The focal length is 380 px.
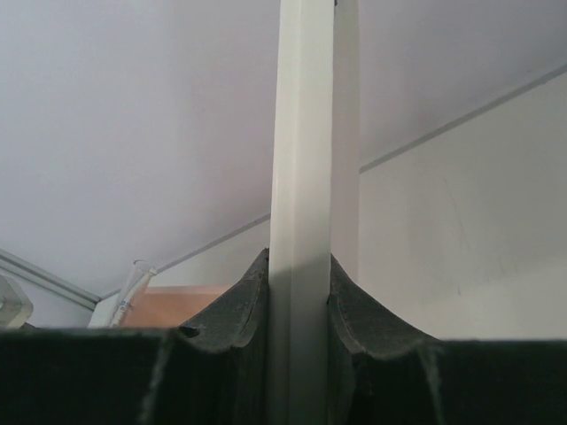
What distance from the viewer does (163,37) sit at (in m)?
0.514

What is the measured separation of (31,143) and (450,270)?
2.240 ft

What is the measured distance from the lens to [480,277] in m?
0.400

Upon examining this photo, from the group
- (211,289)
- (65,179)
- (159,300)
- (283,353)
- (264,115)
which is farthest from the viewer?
(65,179)

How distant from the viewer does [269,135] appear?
0.619 meters

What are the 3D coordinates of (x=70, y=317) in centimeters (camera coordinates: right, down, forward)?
(-53.5, 26.4, 97.8)

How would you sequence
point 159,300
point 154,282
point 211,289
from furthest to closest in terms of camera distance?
point 154,282
point 159,300
point 211,289

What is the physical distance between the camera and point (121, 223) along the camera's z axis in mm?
798

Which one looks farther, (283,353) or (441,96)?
(441,96)

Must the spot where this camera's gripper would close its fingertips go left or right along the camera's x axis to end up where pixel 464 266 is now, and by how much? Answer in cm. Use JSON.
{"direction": "right", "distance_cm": 19.8}

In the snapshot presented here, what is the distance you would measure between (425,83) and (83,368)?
23.16 inches

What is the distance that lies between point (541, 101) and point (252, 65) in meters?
0.390

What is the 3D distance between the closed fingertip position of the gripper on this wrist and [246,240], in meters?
0.584

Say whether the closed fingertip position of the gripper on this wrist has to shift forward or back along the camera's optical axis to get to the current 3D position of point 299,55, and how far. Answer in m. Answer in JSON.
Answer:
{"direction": "back", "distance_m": 0.037}

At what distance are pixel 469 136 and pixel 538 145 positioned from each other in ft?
0.312

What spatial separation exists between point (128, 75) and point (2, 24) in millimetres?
162

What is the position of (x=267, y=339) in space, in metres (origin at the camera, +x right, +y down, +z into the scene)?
(-0.004, 0.032, 0.098)

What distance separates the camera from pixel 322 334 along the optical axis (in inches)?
3.79

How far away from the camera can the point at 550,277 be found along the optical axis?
1.167 feet

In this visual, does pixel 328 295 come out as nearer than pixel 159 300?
Yes

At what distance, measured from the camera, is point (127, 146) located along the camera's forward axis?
65.3 centimetres

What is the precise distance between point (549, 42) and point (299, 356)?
590mm

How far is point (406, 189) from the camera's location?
0.544 m

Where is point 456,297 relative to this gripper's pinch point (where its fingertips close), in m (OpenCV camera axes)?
(0.182, 0.076, 0.254)

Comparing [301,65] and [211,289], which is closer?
[301,65]

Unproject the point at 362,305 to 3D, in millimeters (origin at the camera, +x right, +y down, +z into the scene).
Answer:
(19, 22, 90)

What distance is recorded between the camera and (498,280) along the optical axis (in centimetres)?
38.6
